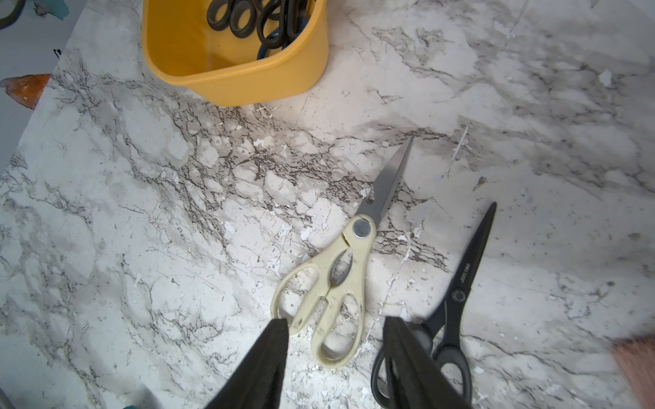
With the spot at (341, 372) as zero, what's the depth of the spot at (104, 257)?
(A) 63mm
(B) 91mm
(A)
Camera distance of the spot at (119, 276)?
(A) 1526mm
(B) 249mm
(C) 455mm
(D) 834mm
(B)
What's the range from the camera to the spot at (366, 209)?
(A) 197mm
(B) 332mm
(A)
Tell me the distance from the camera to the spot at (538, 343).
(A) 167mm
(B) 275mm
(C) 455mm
(A)
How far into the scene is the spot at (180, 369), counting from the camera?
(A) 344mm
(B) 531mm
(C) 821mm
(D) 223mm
(D)
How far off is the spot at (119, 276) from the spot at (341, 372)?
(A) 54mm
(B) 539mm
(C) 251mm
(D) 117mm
(C)
